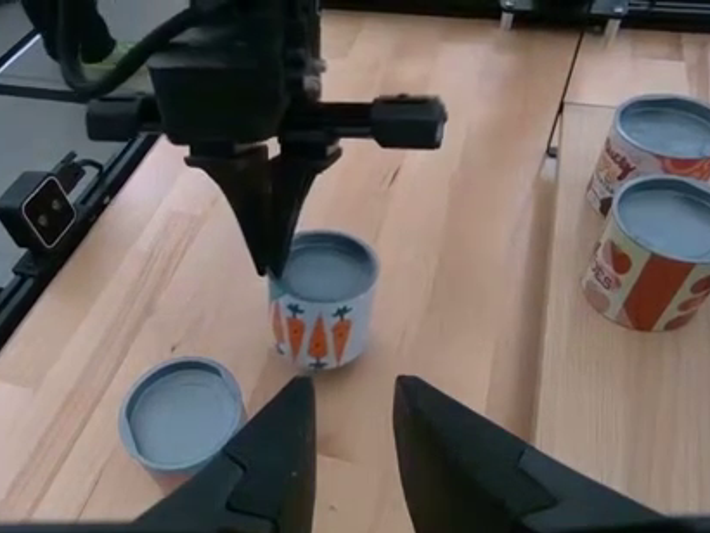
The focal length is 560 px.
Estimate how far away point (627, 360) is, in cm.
28.6
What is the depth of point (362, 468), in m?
0.299
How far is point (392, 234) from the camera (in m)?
0.418
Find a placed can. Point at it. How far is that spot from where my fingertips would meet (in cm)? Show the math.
Where the fingertips would meet: at (360, 405), depth ≈ 10.9 cm
Placed can: at (677, 234), depth ≈ 27.8 cm
Forward = object depth - fingertip depth = 27.8 - 10.9 = 16.9 cm
Right of the fingertips ≈ 17.7 cm
Down from the fingertips ≈ -5.7 cm
Distance = √(forward² + right² + down²) = √(16.9² + 17.7² + (-5.7)²) = 25.1 cm
